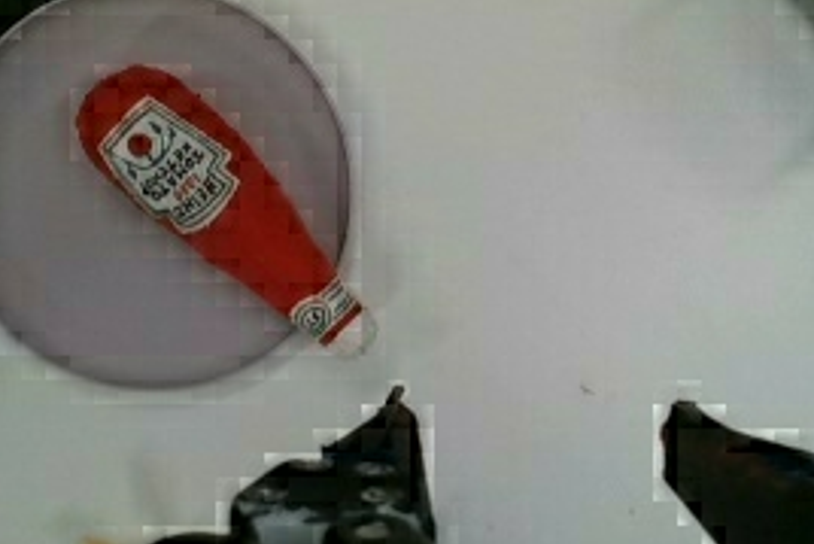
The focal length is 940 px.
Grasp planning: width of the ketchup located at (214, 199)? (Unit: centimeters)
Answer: 5.9
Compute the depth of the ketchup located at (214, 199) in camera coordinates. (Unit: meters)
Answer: 0.529
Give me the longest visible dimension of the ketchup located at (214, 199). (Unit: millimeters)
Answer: 216
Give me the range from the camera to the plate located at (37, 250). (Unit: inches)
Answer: 22.0
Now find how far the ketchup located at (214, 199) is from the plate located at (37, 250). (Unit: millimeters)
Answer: 117
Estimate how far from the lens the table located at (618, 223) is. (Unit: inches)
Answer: 22.9
